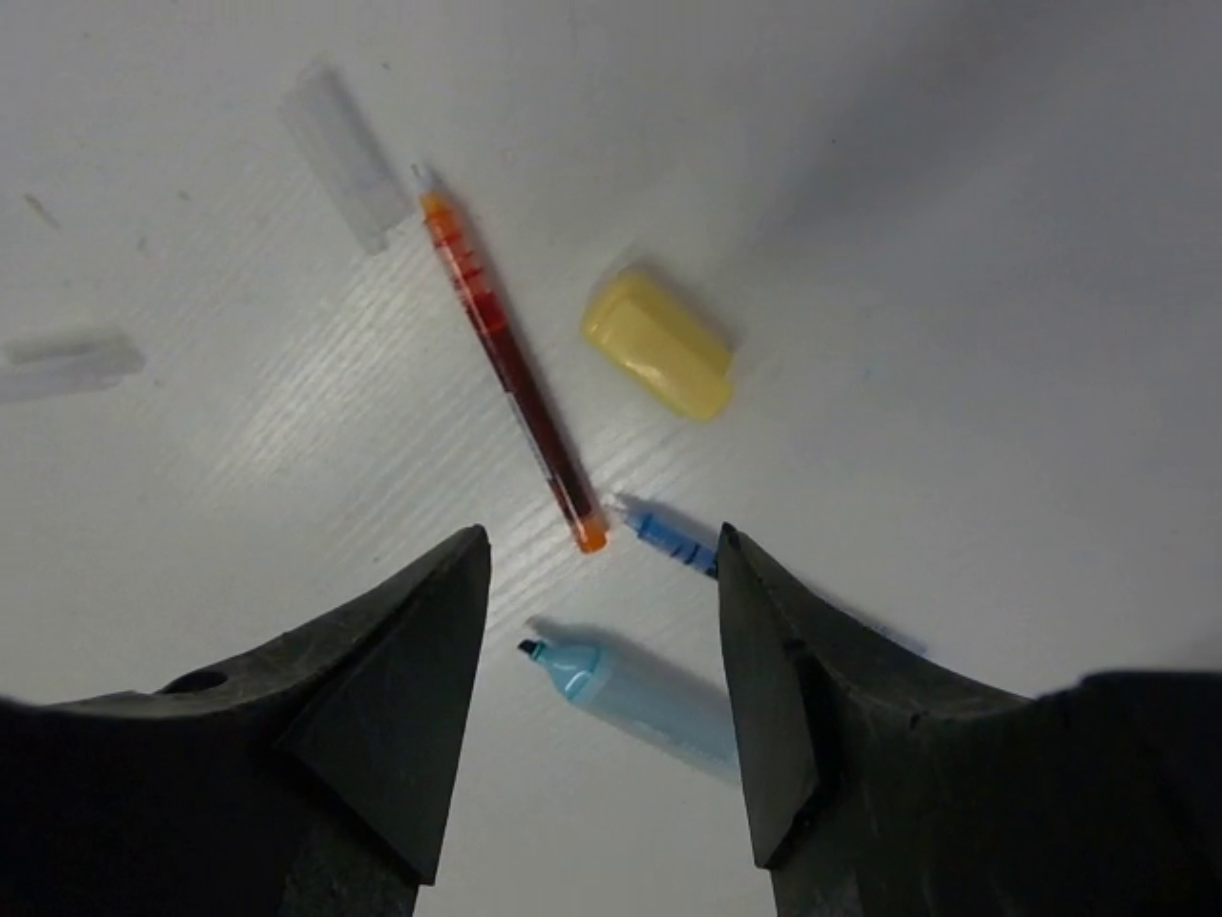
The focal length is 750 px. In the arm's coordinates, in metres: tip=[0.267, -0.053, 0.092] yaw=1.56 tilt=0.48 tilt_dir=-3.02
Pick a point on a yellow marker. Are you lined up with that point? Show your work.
Yellow marker: at (634, 323)
Spot straight below the gripper: (631, 406)
Gap right in the picture ~ 0.002 m
Gap up in the picture ~ 0.029 m
Picture right, in the arm's axes = (cos(yaw), sin(yaw)) = (cos(1.56), sin(1.56)) = (0.011, 1.000)
Picture up, in the arm's axes = (-sin(yaw), cos(yaw)) = (-1.000, 0.011)
Move = gap right * picture right + gap up * picture up = 0.002 * (0.011, 1.000) + 0.029 * (-1.000, 0.011) = (-0.029, 0.002) m
Target = tip + move = (0.267, -0.053) + (-0.029, 0.002) = (0.238, -0.051) m
Length of the move = sqrt((-0.029)**2 + 0.002**2) = 0.029 m
Lined up (within 0.02 m)? 0.029 >= 0.02, so no
